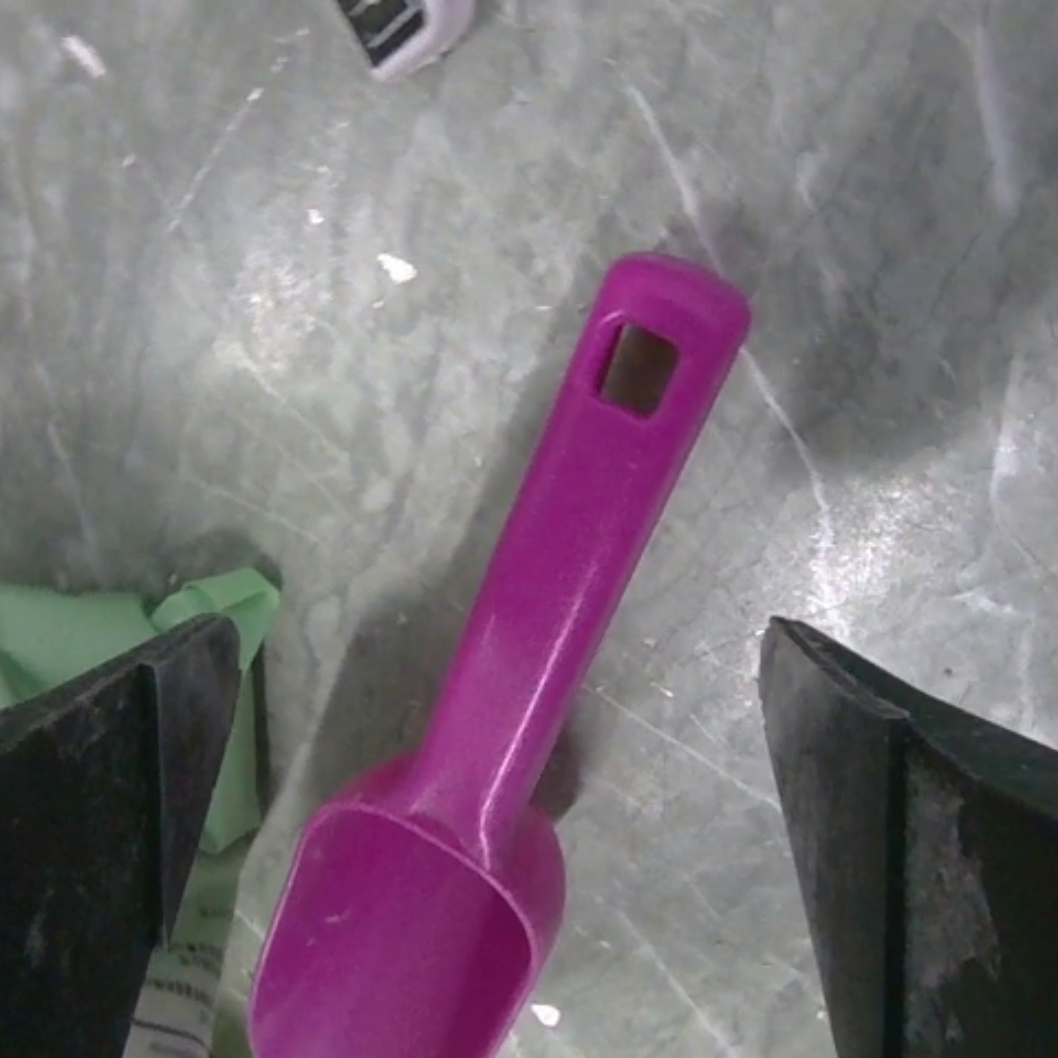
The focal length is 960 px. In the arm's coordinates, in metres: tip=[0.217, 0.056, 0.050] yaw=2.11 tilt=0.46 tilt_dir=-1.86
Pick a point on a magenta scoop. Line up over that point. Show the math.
Magenta scoop: pixel (417, 920)
Going straight down, the gripper lands at: (523, 602)
Error right in the image ≈ -0.025 m
Error up in the image ≈ -0.089 m
Image right, in the arm's axes = (cos(yaw), sin(yaw)) = (cos(2.11), sin(2.11)) = (-0.513, 0.858)
Image up, in the arm's axes = (-sin(yaw), cos(yaw)) = (-0.858, -0.513)
Move = error right · image right + error up · image up = -0.025 · (-0.513, 0.858) + (-0.089) · (-0.858, -0.513) = (0.089, 0.024) m
Target = tip + move = (0.217, 0.056) + (0.089, 0.024) = (0.306, 0.080) m
Length of the move = √(0.089² + 0.024²) = 0.092 m
Lined up before the move (within 0.02 m)? 0.092 ≥ 0.02, so no
